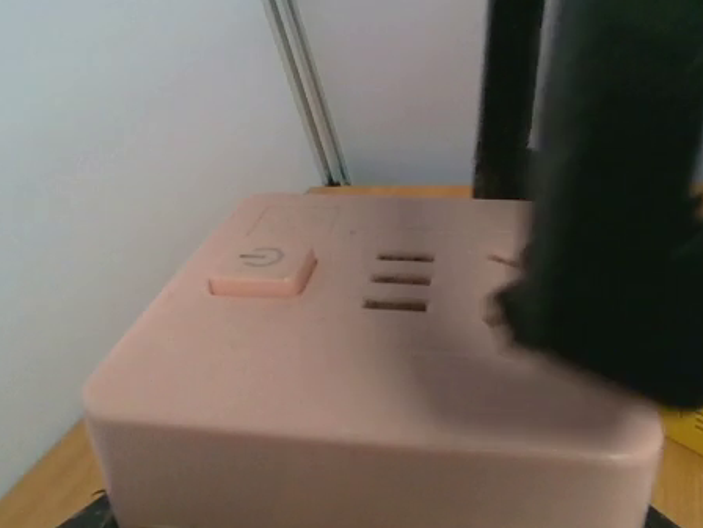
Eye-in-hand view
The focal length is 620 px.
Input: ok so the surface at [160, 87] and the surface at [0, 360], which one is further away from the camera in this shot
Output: the surface at [160, 87]
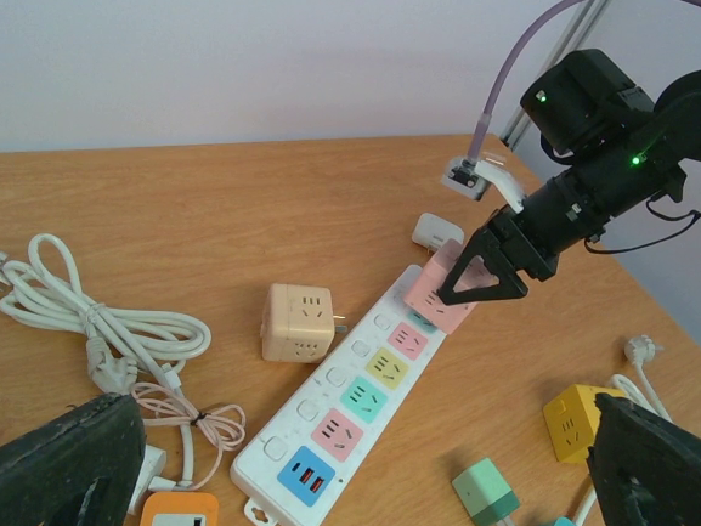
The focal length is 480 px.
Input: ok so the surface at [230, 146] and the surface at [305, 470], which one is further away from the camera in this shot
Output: the surface at [230, 146]
